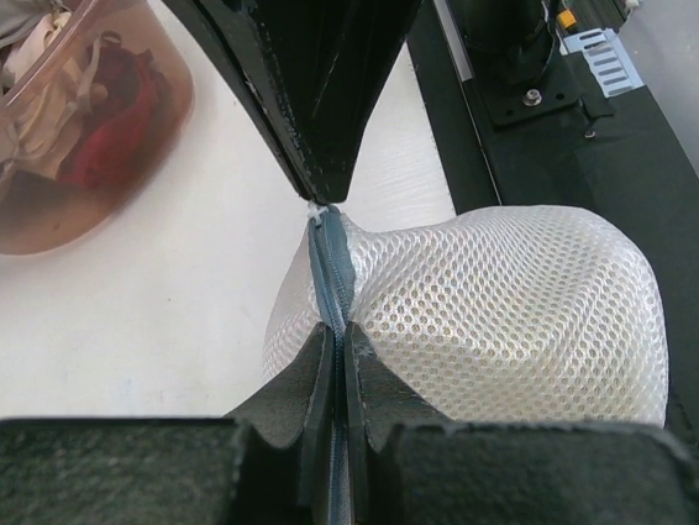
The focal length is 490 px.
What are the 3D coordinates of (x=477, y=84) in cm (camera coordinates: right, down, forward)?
(11.0, -15.3, 42.2)

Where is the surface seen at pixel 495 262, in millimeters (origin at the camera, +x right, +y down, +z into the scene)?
(54, 0, 178)

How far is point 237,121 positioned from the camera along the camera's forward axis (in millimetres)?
488

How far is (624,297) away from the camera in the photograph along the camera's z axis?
173mm

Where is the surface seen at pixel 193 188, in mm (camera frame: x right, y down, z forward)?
(-152, -72, 470)

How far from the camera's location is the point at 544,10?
1.381 ft

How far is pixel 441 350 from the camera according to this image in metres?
0.162

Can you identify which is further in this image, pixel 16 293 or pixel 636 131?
pixel 16 293

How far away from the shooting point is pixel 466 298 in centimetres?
16.9

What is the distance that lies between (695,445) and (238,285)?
341 millimetres

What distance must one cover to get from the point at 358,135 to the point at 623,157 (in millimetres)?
282

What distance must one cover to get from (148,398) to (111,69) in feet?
0.930

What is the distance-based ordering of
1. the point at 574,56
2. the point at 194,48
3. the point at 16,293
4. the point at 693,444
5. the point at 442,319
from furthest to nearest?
1. the point at 194,48
2. the point at 16,293
3. the point at 574,56
4. the point at 693,444
5. the point at 442,319

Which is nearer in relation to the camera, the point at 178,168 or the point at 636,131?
the point at 636,131

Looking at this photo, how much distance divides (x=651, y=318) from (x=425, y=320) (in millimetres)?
84

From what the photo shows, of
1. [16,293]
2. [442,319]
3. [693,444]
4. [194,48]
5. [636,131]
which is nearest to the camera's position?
[442,319]

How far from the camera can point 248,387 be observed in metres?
0.377

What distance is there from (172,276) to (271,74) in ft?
1.107

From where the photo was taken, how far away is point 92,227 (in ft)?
1.594

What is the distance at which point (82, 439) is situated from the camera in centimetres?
3.3

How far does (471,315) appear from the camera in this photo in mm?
167

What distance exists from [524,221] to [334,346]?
10.9cm

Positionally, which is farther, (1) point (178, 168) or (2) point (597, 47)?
(1) point (178, 168)
